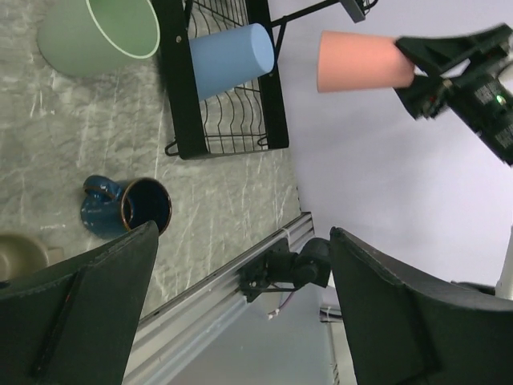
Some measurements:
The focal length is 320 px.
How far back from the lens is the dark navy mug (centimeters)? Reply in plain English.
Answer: The camera depth at the dark navy mug is 29cm.
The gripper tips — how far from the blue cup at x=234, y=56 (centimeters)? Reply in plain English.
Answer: Distance from the fingertips to the blue cup at x=234, y=56: 31cm.
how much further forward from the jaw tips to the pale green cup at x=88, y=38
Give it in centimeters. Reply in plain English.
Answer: To be level with the pale green cup at x=88, y=38, the gripper must still advance 19cm.
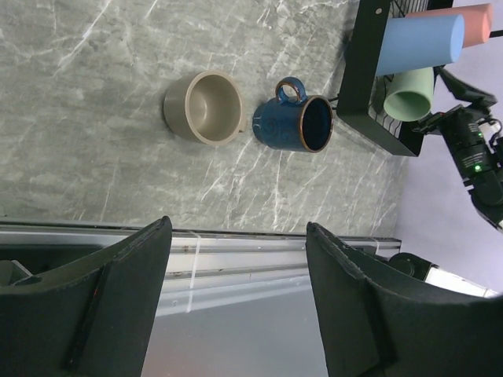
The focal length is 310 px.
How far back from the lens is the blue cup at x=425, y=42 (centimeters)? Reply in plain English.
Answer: The camera depth at the blue cup at x=425, y=42 is 41cm.
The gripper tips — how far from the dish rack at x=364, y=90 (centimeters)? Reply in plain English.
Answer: Distance from the fingertips to the dish rack: 36cm.
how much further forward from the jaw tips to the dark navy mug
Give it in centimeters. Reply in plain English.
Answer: To be level with the dark navy mug, the gripper must still advance 18cm.
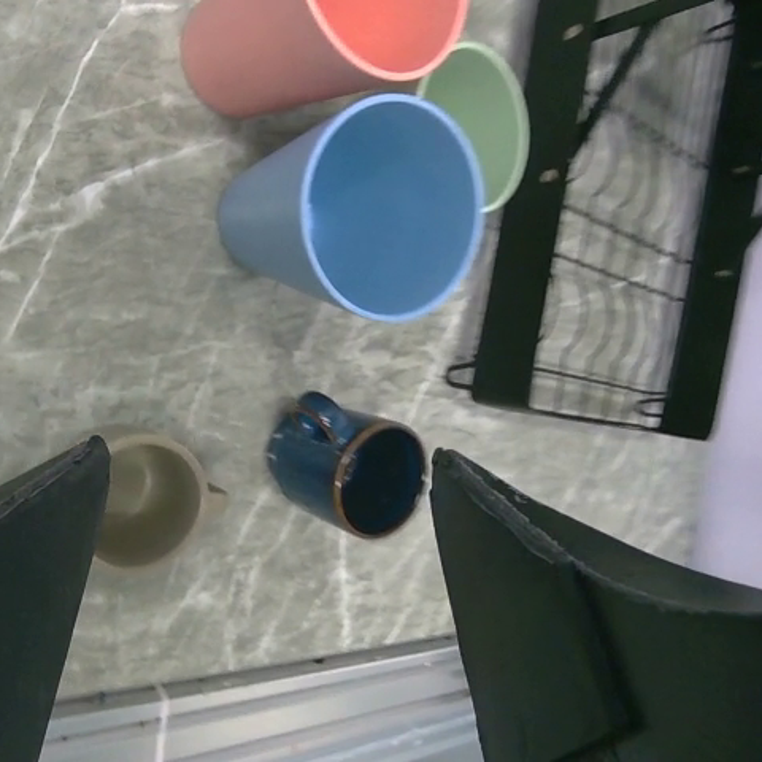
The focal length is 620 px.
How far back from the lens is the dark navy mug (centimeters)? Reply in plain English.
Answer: The camera depth at the dark navy mug is 37cm.
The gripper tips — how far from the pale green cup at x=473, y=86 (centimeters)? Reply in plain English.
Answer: Distance from the fingertips to the pale green cup at x=473, y=86: 26cm.
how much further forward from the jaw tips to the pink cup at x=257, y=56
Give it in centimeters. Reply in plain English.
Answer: To be level with the pink cup at x=257, y=56, the gripper must still advance 19cm.
